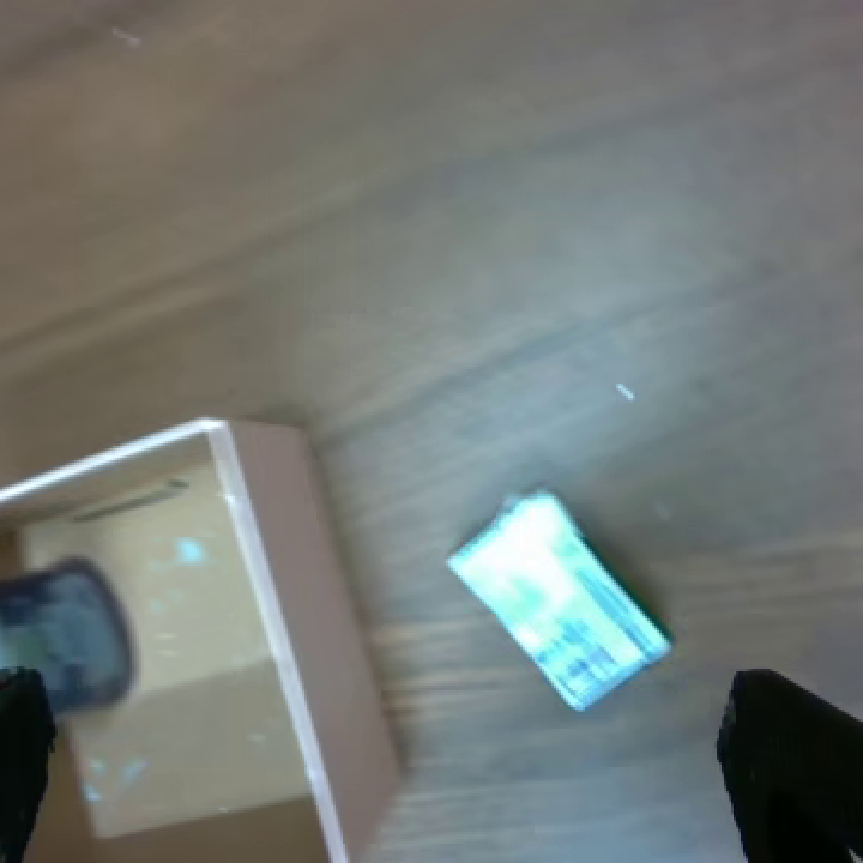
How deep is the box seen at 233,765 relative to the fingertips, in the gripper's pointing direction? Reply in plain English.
Along where the gripper points, the separation between its tips and the box seen at 233,765 is 224mm.
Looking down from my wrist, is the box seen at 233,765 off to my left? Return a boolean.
True
